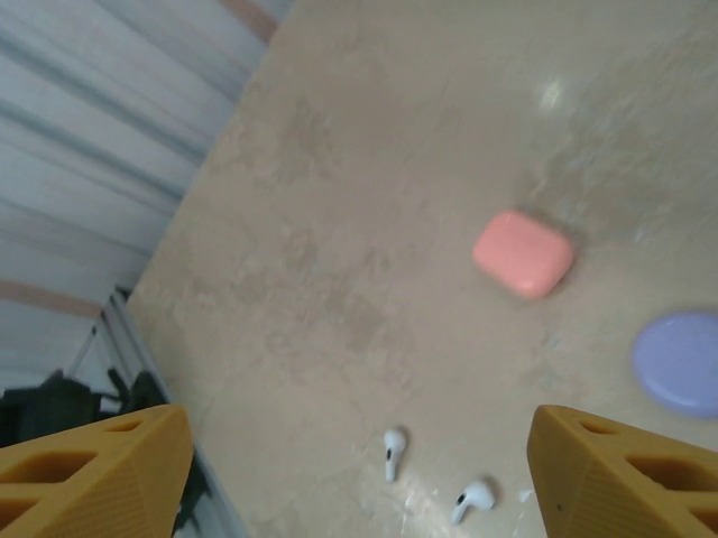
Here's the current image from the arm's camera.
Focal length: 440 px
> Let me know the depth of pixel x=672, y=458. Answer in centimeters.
7.1 centimeters or so.
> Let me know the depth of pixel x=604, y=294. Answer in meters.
The depth is 0.252 meters.
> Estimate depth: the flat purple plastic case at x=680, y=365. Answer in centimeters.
Roughly 20.7 centimeters.
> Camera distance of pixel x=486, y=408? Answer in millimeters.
It's roughly 273 millimeters from the lens.
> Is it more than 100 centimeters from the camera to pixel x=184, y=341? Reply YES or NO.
NO
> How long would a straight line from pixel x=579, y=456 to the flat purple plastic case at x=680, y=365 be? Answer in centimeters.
It comes to 17.6 centimeters.
